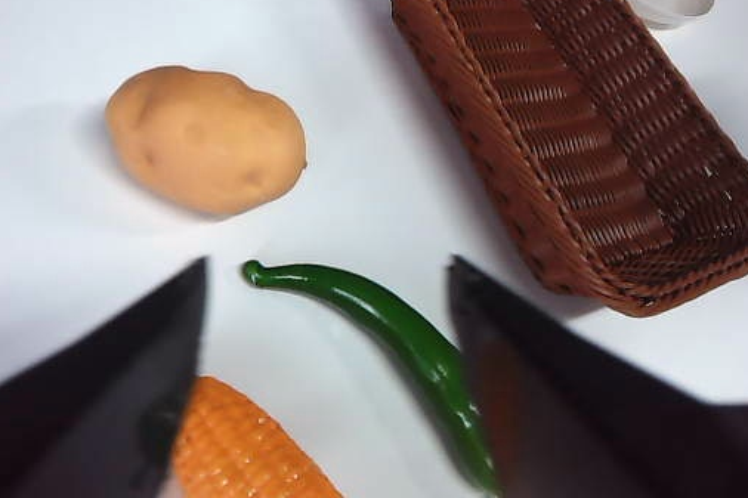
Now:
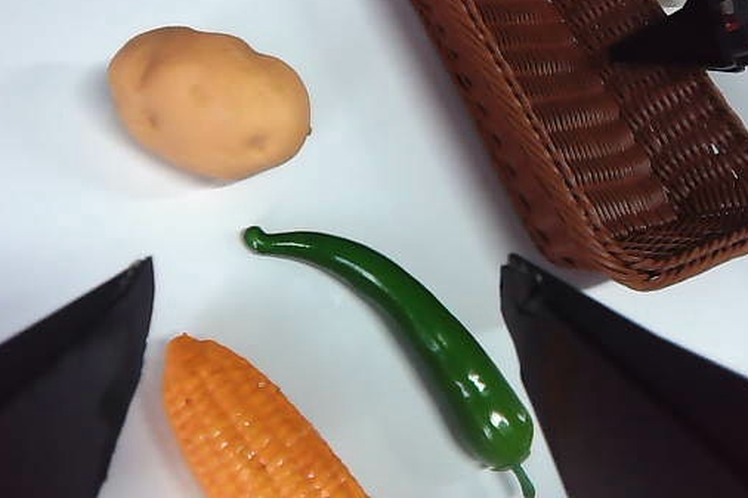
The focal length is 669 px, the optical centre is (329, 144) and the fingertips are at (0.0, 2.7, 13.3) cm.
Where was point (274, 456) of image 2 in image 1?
[274, 493]
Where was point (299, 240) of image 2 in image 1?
[297, 272]
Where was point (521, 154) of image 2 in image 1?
[512, 182]
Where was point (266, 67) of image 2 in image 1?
[261, 103]
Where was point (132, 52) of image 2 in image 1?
[129, 91]
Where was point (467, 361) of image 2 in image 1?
[467, 390]
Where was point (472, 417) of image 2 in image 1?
[474, 448]
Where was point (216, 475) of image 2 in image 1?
out of view
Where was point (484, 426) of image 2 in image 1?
[486, 456]
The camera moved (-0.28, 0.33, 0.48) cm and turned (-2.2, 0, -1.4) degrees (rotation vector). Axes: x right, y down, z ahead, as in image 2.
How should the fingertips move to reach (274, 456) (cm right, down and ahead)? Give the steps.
Same point in image 1: (274, 493)
Lens distortion: small
Without the rotation = (274, 493) rotated by (2.2, 0, 1.4) degrees = (267, 460)
Shift in x = 267 - 274 = -7 px, too small to triangulate
Estimated depth: about 22.7 cm
Right of the camera = (x - centre x) * depth / focal length = (274 - 329) * 22.7 / 669 = -1.9 cm
Down from the camera = (y - centre y) * depth / focal length = (456 - 144) * 22.7 / 669 = 10.6 cm
From the fingertips = (right, down, depth) - fingertips = (-1.9, 10.6, 22.7) - (0.0, 2.7, 13.3) = (-1.9, 7.9, 9.4) cm
Is that point where the fingertips would close? no
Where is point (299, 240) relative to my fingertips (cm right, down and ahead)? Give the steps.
Same point in image 1: (297, 272)
Lens distortion: small
Without the rotation = (297, 272) rotated by (2.2, 0, 1.4) degrees = (294, 245)
Shift in x = 294 - 299 = -5 px, too small to triangulate
Estimated depth: about 32.4 cm
Right of the camera = (x - centre x) * depth / focal length = (299 - 329) * 32.4 / 669 = -1.5 cm
Down from the camera = (y - centre y) * depth / focal length = (240 - 144) * 32.4 / 669 = 4.6 cm
From the fingertips = (right, down, depth) - fingertips = (-1.5, 4.6, 32.4) - (0.0, 2.7, 13.3) = (-1.5, 1.9, 19.1) cm
Is that point where the fingertips would close? no
